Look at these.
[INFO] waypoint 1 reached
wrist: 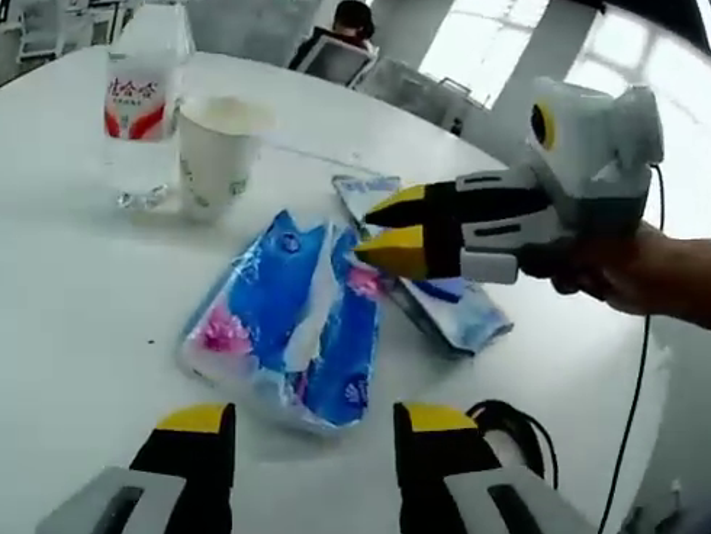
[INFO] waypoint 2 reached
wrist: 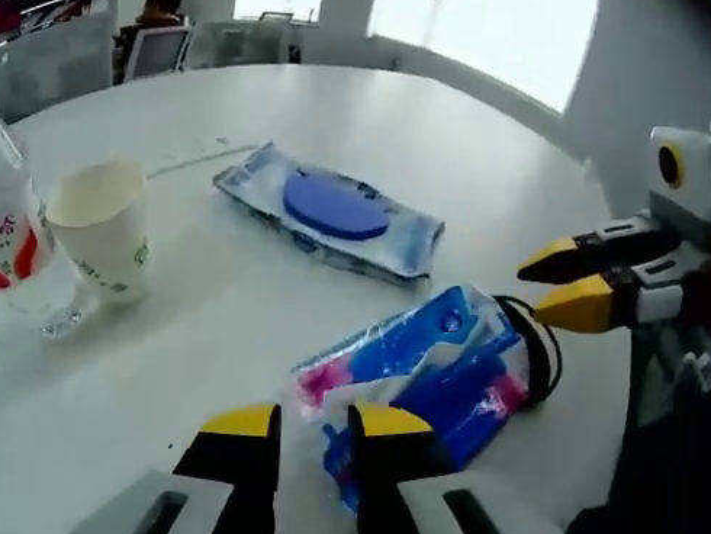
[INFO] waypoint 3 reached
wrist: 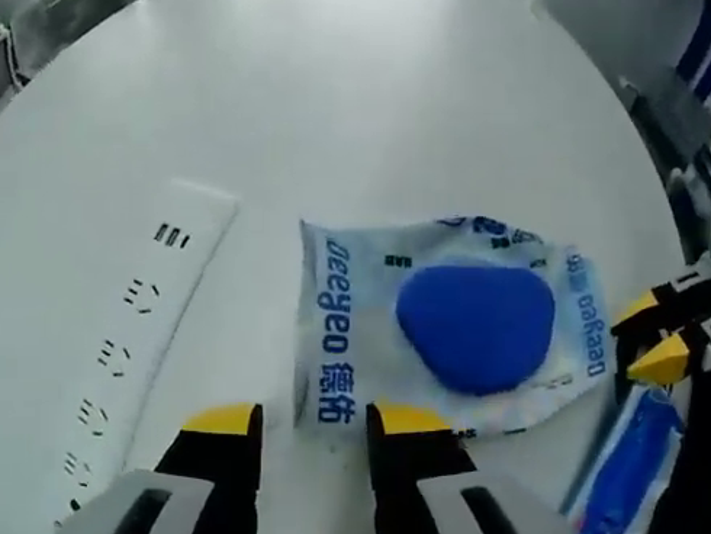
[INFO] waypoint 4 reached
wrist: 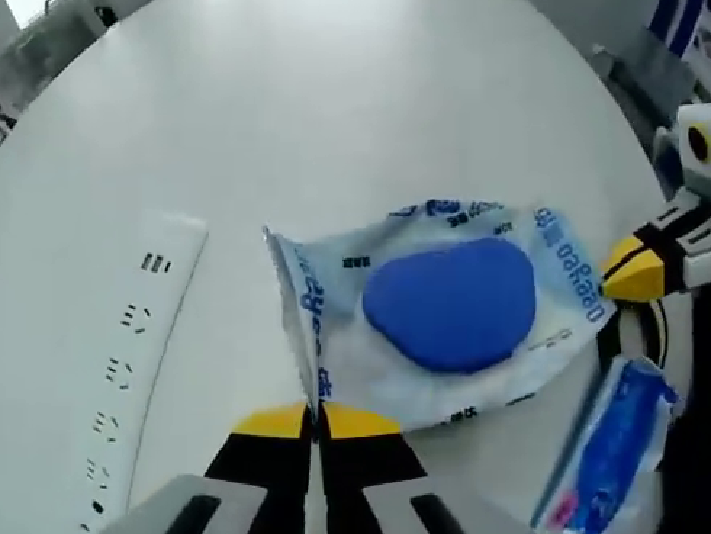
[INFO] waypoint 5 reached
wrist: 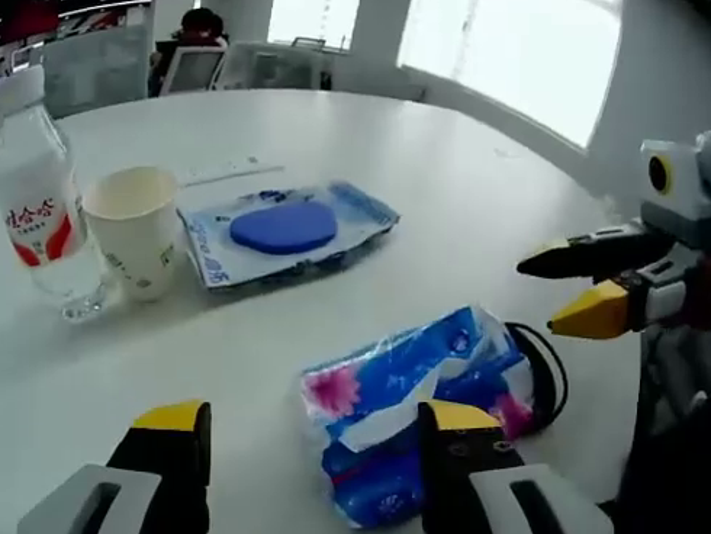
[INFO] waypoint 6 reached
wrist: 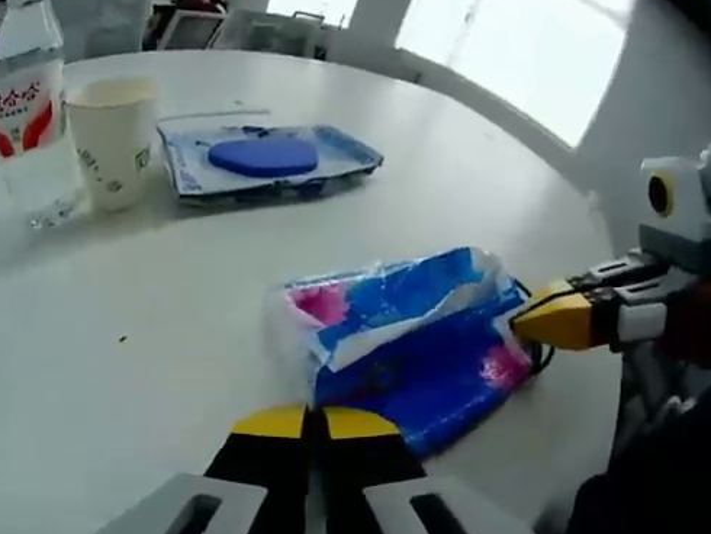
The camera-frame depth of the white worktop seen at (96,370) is 0.103 m.
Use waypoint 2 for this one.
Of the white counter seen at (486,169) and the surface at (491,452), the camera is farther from the white counter seen at (486,169).
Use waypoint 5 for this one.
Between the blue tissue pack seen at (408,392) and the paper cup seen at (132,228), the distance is 0.185 m.
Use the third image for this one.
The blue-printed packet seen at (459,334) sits 0.154 m from the camera.
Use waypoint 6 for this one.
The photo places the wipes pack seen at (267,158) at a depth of 0.245 m.
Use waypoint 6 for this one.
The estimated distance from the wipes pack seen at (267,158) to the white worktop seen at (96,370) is 0.209 m.
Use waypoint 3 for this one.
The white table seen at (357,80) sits 0.249 m from the camera.
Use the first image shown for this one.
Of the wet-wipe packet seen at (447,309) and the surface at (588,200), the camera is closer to the surface at (588,200).
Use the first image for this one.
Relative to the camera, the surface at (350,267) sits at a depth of 0.235 m.
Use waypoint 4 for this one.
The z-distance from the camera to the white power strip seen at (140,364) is 0.173 m.
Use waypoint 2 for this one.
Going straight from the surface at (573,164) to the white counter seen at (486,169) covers 0.659 m.
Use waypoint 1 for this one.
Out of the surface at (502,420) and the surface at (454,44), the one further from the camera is the surface at (454,44).
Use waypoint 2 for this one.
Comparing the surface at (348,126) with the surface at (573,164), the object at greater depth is the surface at (573,164).
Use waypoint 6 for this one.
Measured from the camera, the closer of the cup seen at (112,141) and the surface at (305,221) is the cup seen at (112,141).
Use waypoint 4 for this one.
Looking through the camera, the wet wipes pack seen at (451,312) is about 0.175 m away.
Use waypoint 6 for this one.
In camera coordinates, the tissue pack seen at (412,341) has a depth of 0.124 m.
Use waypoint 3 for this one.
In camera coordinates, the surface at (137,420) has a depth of 0.131 m.
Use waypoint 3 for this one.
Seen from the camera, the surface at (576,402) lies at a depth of 0.156 m.
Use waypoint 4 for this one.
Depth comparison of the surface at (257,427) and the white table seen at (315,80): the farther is the white table seen at (315,80).
